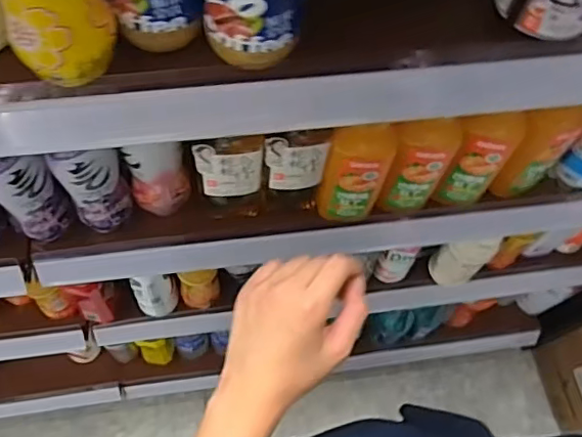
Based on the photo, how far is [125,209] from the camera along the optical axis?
64.2 centimetres

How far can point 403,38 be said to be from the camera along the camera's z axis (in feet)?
1.948

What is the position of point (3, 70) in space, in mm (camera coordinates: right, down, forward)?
(-217, -112, 411)

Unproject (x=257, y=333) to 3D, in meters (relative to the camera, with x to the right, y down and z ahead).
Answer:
(-0.024, 0.079, 0.400)

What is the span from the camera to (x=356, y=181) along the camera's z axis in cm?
60.0

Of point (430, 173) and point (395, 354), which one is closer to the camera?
point (430, 173)

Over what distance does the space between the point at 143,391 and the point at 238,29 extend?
108.2 cm

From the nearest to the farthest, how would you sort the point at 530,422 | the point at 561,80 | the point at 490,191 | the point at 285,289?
the point at 285,289 < the point at 490,191 < the point at 561,80 < the point at 530,422

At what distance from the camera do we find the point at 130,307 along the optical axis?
911 mm

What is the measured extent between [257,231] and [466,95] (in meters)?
0.661

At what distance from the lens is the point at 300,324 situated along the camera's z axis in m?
0.383

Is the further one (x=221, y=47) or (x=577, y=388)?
(x=577, y=388)

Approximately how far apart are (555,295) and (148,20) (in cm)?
111.5

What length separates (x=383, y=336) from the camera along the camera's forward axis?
4.138 feet

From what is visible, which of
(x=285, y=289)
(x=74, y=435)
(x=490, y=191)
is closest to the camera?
(x=285, y=289)

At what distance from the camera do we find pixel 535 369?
1527mm

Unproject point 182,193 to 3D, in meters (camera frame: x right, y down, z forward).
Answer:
(-0.125, -0.028, 0.648)

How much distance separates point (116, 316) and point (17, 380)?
430mm

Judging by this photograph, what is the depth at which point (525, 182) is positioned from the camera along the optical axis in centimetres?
70.0

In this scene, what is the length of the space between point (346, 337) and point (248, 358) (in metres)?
0.071

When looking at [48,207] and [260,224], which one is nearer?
[48,207]

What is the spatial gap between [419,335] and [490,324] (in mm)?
252

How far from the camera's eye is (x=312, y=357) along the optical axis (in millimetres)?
394
